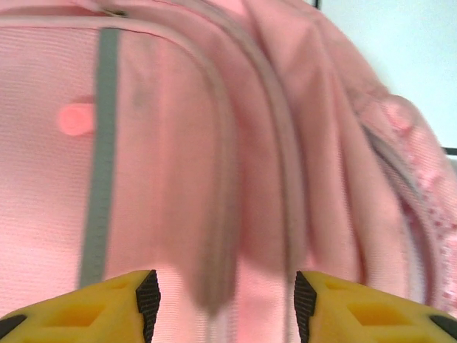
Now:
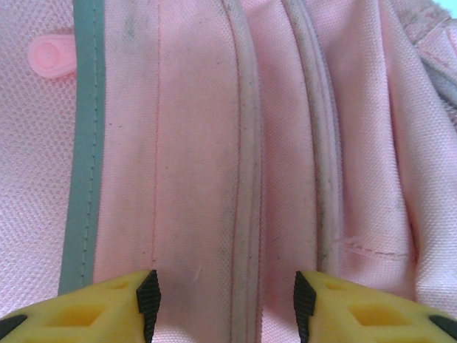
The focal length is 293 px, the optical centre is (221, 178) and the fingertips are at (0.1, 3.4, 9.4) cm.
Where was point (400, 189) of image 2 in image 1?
[352, 228]
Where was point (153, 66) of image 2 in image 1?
[154, 128]
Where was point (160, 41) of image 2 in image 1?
[160, 109]
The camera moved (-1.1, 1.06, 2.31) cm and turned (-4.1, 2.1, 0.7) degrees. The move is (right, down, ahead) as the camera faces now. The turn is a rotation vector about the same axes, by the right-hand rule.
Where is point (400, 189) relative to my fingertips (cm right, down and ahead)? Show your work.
Match in image 1: (352, 228)
Lens distortion: small
Without the rotation = (352, 228) rotated by (4.1, -2.1, -0.7) degrees = (339, 205)
Parallax in x = 339 - 400 = -61 px
Pixels from centre = 339 - 221 = 118 px
Depth = (focal length * move right - pixels from centre * move ahead) / parallax = (293 * (-1.1) - 118 * 2.31) / (-61) = (-322.3 - 272.58) / (-61) = -594.88 / (-61) = 9.8 cm
Right of the camera = (x - centre x) * depth / focal length = (400 - 221) * 9.8 / 293 = 6.0 cm
Down from the camera = (y - centre y) * depth / focal length = (189 - 178) * 9.8 / 293 = 0.4 cm
Offset = (right, down, depth) - fingertips = (6.0, 0.4, 9.8) - (0.1, 3.4, 9.4) = (5.9, -3.0, 0.4) cm
Between the fingers? no
